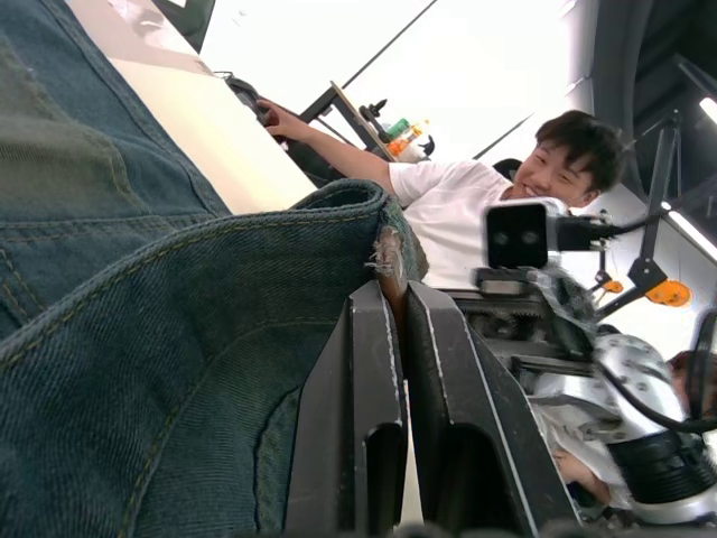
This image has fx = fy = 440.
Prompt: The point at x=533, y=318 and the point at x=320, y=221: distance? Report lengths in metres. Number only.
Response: 0.156

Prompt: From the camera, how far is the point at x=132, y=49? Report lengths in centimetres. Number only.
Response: 36.2

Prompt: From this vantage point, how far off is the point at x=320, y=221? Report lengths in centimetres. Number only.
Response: 10.6

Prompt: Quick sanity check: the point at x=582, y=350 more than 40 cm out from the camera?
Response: No

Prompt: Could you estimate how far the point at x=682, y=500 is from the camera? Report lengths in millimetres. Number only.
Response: 257

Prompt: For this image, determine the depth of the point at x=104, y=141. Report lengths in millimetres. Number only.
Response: 230

